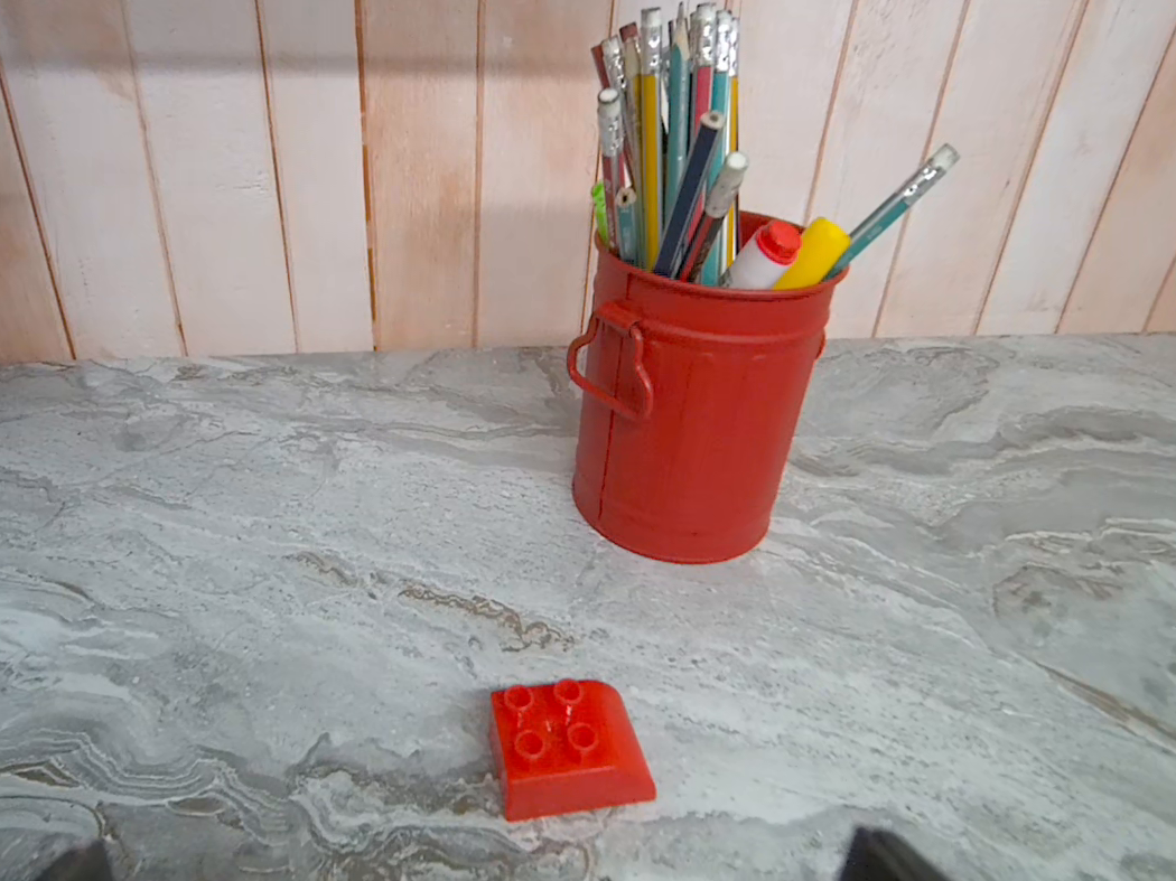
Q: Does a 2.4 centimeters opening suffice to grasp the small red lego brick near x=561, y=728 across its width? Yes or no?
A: no
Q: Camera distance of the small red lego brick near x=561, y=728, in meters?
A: 0.233 meters
